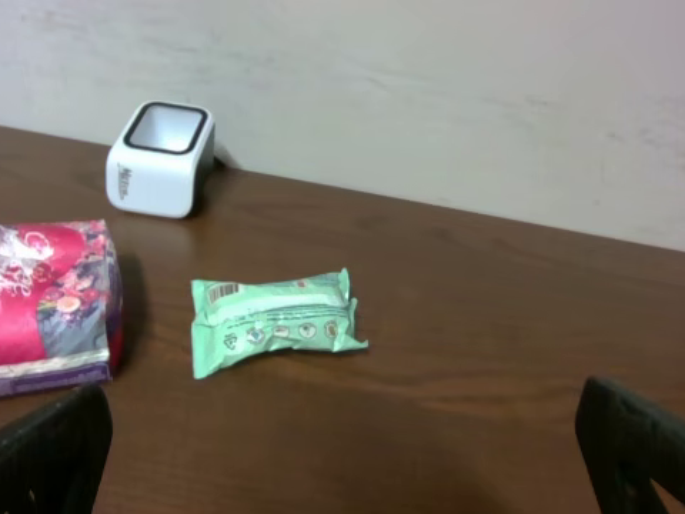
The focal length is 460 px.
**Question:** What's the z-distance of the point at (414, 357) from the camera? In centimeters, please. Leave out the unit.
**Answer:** 35.8

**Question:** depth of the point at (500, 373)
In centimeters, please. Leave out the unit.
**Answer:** 35.7

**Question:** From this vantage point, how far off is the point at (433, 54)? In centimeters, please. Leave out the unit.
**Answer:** 52.6

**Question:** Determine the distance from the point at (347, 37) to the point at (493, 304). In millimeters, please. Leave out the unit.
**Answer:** 336

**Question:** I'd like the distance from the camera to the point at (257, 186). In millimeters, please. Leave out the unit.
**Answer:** 580

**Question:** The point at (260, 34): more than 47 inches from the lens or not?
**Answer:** no

